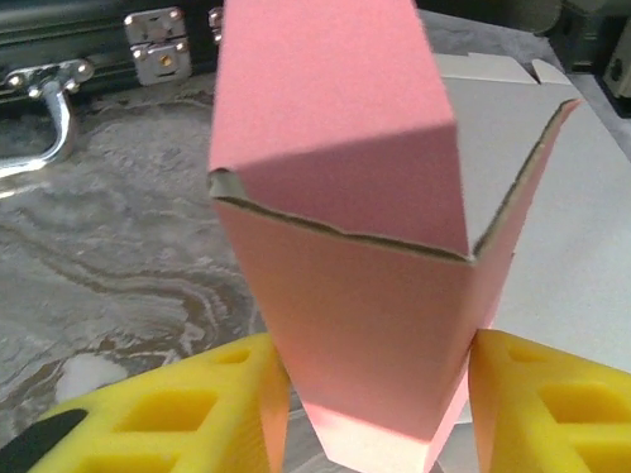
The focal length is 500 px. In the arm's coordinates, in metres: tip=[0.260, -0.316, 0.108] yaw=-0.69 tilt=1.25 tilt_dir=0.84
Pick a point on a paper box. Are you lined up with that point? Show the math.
Paper box: at (338, 235)
Going straight down, the gripper lands at: (376, 359)
Gap right in the image ≈ -0.011 m
Gap up in the image ≈ -0.009 m (measured in the arm's xy plane; from this camera angle, the point appears above the landing spot)
Image right, in the arm's axes = (cos(yaw), sin(yaw)) = (cos(-0.69), sin(-0.69)) = (0.771, -0.637)
Image up, in the arm's axes = (-sin(yaw), cos(yaw)) = (0.637, 0.771)
Move = gap right * image right + gap up * image up = -0.011 * (0.771, -0.637) + (-0.009) * (0.637, 0.771) = (-0.014, 0.000) m
New position = tip + move = (0.260, -0.316) + (-0.014, 0.000) = (0.246, -0.316) m
Length of the move = sqrt((-0.014)^2 + 0.000^2) = 0.014 m
Lined up (within 0.02 m)? 0.014 < 0.02, so yes
